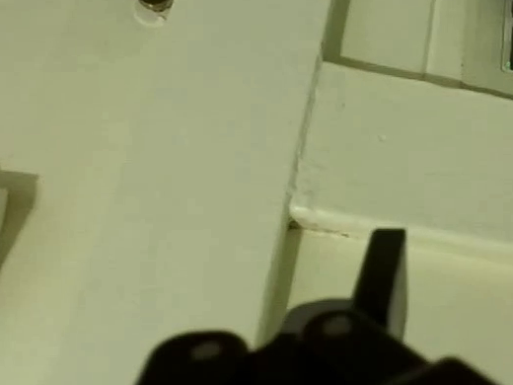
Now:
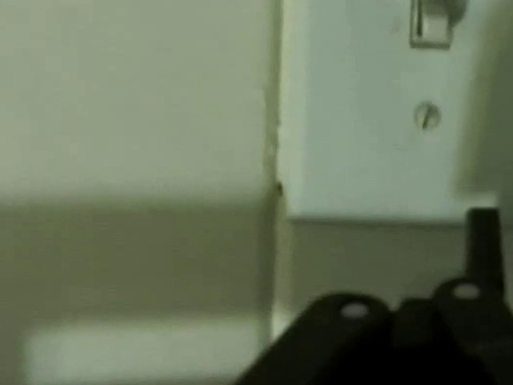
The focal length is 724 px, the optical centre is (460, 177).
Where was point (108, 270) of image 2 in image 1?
out of view
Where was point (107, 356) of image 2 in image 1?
out of view
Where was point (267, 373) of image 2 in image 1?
on the gripper
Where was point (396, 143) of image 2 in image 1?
out of view
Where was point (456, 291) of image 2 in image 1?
on the gripper
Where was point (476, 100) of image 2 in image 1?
out of view
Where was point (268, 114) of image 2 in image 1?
out of view
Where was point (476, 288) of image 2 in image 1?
on the gripper
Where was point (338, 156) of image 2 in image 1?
out of view
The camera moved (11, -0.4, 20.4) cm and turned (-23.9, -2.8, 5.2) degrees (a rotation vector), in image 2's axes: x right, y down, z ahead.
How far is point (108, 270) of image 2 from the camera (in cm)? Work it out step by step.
Match in image 1: out of view, so can't triangulate
Estimated depth ≈ 17.7 cm
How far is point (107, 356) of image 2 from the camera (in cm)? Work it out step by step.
Match in image 1: out of view, so can't triangulate
Estimated depth ≈ 17.6 cm
